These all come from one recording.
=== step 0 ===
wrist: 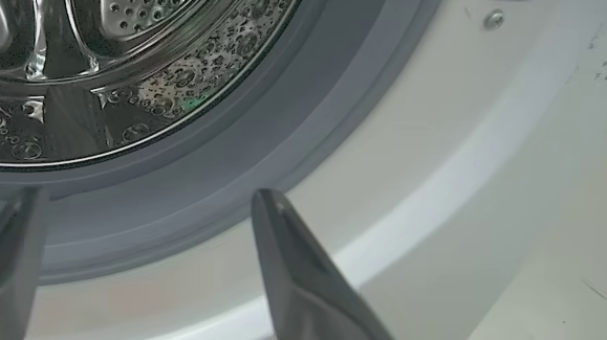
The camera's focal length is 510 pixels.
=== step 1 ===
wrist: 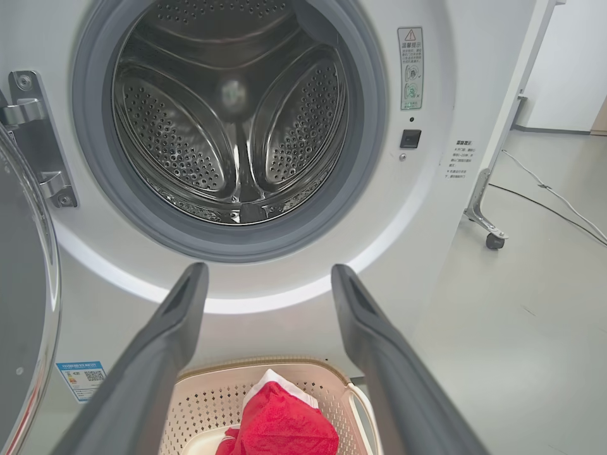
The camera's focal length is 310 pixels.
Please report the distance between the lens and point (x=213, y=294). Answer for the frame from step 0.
284 millimeters
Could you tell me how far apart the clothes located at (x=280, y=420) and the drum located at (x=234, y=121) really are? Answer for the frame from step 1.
564 millimeters
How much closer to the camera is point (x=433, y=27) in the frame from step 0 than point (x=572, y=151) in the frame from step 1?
2358 millimeters
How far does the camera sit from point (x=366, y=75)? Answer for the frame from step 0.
231 millimeters
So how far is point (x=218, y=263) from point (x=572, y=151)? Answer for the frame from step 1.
3195 millimeters
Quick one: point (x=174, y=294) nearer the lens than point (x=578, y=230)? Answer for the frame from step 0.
yes
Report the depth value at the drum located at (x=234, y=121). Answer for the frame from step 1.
660 millimeters
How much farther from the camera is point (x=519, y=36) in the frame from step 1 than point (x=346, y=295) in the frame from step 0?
243 millimeters
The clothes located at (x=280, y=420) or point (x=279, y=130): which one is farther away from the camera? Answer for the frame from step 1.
point (x=279, y=130)
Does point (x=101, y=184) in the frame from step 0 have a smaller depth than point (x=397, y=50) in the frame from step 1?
yes
